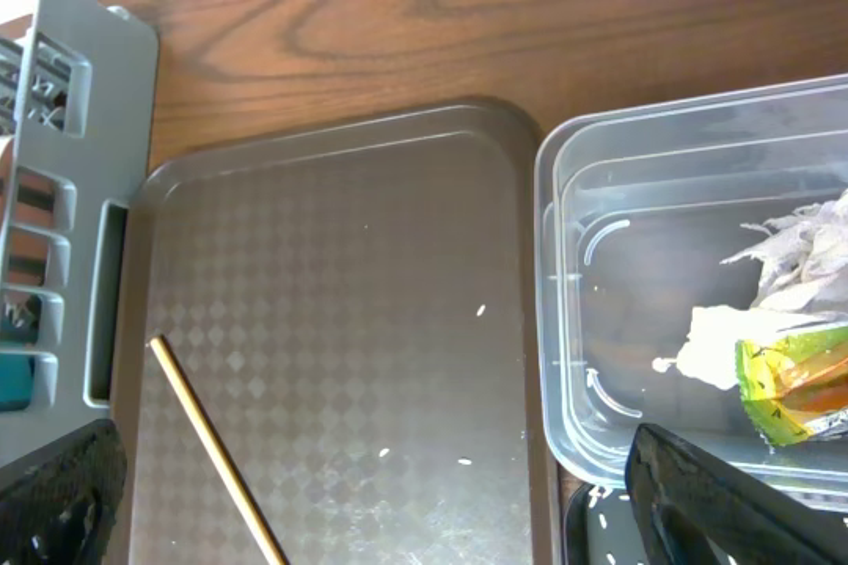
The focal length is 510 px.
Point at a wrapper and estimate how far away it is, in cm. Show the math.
Location: (798, 385)
Edge pixels: (803, 330), (819, 435)
Size in the image = sqrt((819 - 803)^2 + (435 - 330)^2) = 106 px
Actual size: about 4.3 cm
Depth = focal length * actual size / size in the image = 510 * 4.3 / 106 = 20.7 cm
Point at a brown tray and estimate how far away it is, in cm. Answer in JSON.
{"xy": [341, 314], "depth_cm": 32.3}
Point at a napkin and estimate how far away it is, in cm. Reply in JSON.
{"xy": [798, 250], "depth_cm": 22.2}
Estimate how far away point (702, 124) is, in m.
0.182
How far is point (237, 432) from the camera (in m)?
0.337
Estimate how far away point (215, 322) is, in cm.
35.8
